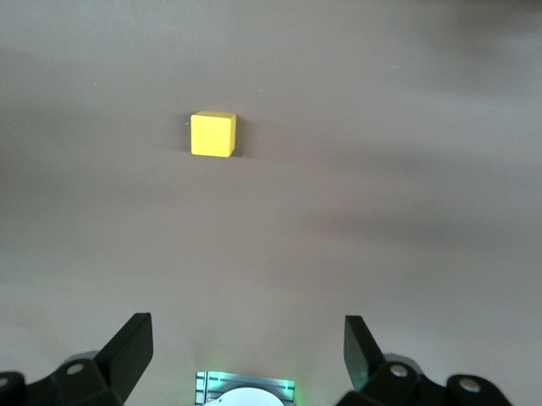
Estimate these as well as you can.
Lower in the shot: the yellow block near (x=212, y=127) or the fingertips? The fingertips.
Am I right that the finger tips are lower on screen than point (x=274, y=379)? No.
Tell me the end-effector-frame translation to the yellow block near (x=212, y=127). Left by 6.2 cm, then up by 12.6 cm, then forward by 25.6 cm.
